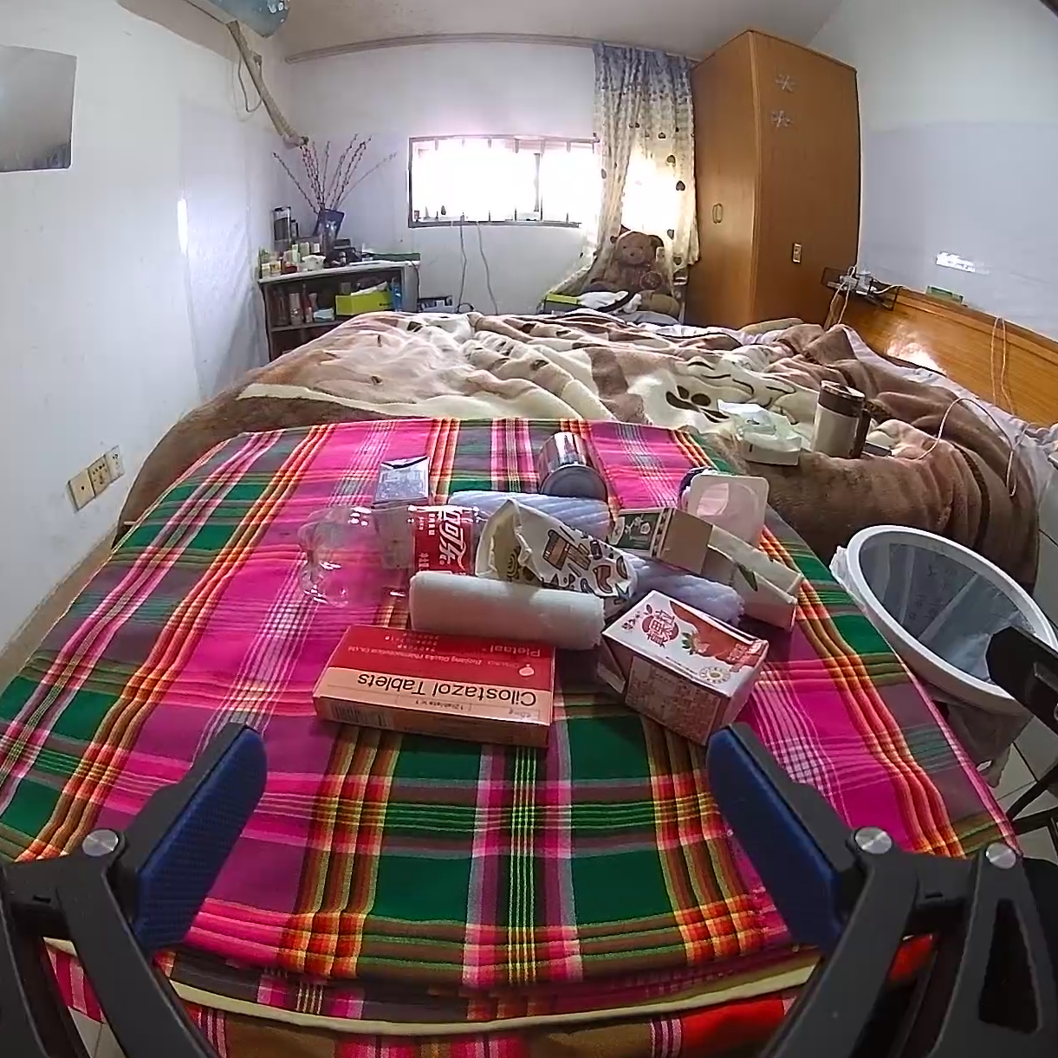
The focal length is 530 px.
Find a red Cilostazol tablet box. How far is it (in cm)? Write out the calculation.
Position in the image: (436, 686)
Edge pixels: (322, 671), (553, 699)
Size in pixels = √((553 - 322)² + (699 - 671)²) = 233 px
Real size ≈ 11.1 cm
Distance = focal length · real size / size in pixels = 530 · 11.1 / 233 = 25.2 cm
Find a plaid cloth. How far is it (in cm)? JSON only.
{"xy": [462, 834], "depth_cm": 19.4}
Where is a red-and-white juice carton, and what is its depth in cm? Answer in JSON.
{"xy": [683, 665], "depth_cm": 22.7}
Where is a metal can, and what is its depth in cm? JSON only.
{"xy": [570, 470], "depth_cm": 37.8}
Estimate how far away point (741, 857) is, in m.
0.18
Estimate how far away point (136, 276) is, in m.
1.19
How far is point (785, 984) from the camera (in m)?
0.13
